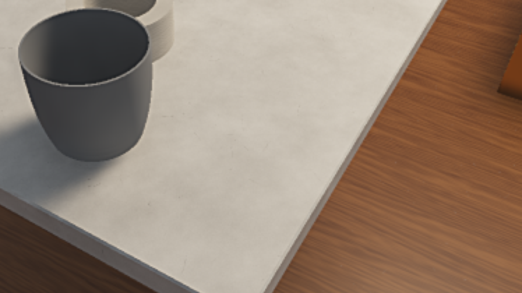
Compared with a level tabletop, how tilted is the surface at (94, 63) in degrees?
Roughly 82°
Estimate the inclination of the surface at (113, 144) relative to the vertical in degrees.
Roughly 12°
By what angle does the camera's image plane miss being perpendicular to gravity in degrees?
Roughly 45°
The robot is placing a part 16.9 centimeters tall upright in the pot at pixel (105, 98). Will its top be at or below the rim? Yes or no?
No
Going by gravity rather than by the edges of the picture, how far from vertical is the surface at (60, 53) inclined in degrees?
Roughly 4°
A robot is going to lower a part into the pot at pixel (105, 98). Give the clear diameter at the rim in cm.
Roughly 10.4 centimeters
